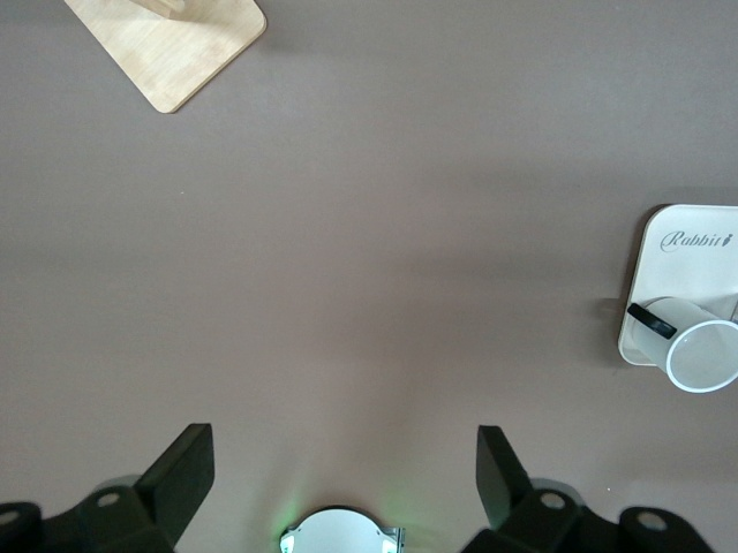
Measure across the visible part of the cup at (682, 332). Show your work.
Actual size ≈ 11.0 cm
Endpoints: (682, 300), (682, 388)
Size in the image = 388 - 300 = 88 px
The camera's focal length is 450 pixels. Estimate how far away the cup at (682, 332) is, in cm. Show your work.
Depth = focal length * actual size / size in the image = 450 * 11.0 / 88 = 56.2 cm
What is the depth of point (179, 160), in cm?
53.2
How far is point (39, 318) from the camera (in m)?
0.60
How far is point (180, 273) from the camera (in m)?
0.58
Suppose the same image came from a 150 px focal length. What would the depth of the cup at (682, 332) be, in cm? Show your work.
Depth = focal length * actual size / size in the image = 150 * 11.0 / 88 = 18.8 cm
